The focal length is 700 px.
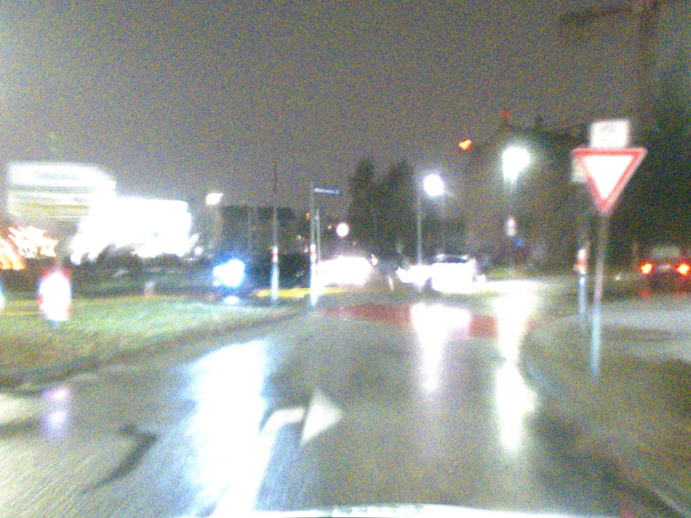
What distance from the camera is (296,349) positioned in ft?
36.9

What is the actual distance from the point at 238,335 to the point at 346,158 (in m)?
25.4

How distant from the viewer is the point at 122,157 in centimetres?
1255

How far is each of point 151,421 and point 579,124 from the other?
6089mm

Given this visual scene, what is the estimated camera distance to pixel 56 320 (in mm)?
14471

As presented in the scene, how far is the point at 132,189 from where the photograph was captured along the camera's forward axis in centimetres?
1268

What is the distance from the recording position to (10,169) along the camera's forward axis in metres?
12.3

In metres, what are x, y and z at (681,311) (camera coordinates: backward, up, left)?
(-18.02, -1.28, -8.62)

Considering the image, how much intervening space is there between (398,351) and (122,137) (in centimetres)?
616

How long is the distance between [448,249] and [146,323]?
18406 mm

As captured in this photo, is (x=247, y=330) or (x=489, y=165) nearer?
(x=247, y=330)

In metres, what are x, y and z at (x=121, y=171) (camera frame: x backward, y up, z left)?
(-12.56, 1.52, 4.05)

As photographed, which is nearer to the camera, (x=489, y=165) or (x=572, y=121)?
(x=572, y=121)

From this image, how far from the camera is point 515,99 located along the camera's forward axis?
889cm

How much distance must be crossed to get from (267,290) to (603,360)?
19370 mm

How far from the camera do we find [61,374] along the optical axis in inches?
345

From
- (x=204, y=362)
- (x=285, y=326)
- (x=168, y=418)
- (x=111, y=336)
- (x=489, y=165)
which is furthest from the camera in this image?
(x=489, y=165)

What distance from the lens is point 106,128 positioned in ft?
40.7

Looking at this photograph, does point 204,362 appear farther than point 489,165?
No

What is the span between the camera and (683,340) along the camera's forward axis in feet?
39.9

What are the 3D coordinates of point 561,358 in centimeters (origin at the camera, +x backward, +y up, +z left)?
(-964, -130, -296)

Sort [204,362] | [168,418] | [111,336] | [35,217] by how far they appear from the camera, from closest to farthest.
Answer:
[168,418], [204,362], [111,336], [35,217]

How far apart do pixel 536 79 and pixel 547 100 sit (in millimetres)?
310
